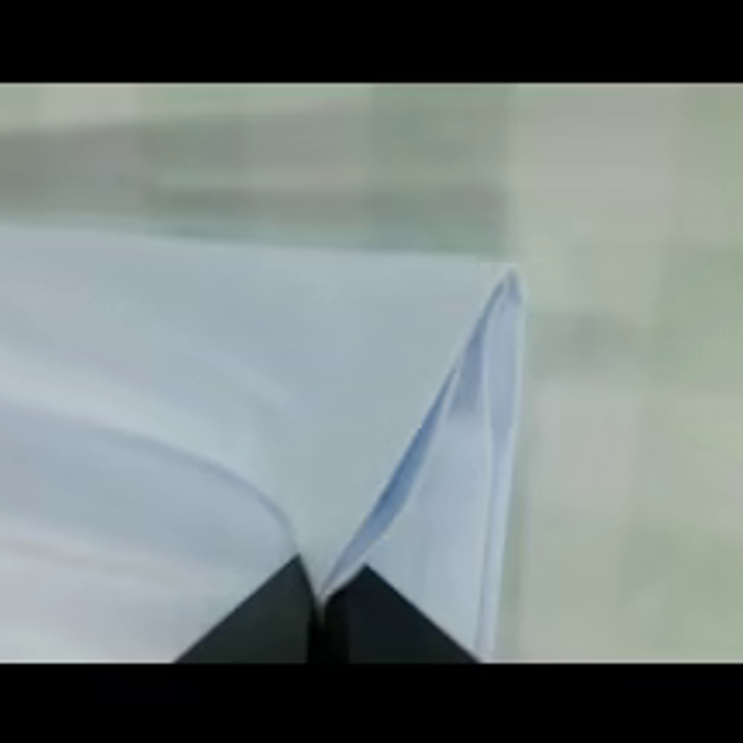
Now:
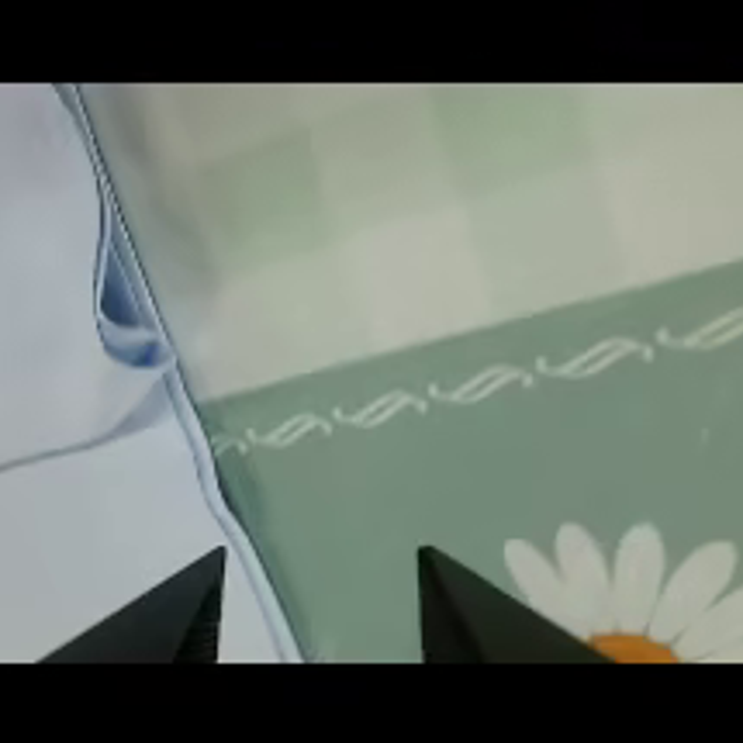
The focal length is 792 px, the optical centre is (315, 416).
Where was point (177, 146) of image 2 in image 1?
[545, 498]
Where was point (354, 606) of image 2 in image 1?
out of view
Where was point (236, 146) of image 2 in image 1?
[618, 533]
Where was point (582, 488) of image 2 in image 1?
out of view
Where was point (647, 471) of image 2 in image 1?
out of view
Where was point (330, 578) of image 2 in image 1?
out of view
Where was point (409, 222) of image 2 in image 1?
out of view
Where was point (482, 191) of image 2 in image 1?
out of view
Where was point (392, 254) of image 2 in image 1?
out of view
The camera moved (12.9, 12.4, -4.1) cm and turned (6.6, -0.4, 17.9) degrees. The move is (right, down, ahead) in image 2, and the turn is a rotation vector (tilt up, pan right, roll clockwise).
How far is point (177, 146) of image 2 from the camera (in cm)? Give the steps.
Same point in image 1: (545, 498)
Lens distortion: small
With the camera's turn undone = (545, 498) rotated by (-6.6, 0.4, -17.9) degrees = (583, 513)
Parallax in x = 583 − 177 = 406 px
Pixels from centre = 583 − 315 = 268 px
Depth = (focal length × move right − pixels from centre × move ahead) ÷ parallax = (792 × 12.9 − 268 × (-4.1)) ÷ 406 = (10216.8 − (-1098.8)) ÷ 406 = 11315.6 ÷ 406 = 27.9 cm
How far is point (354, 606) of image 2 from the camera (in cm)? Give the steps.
Same point in image 1: out of view, so can't triangulate
Depth by eye ≈ 32.1 cm
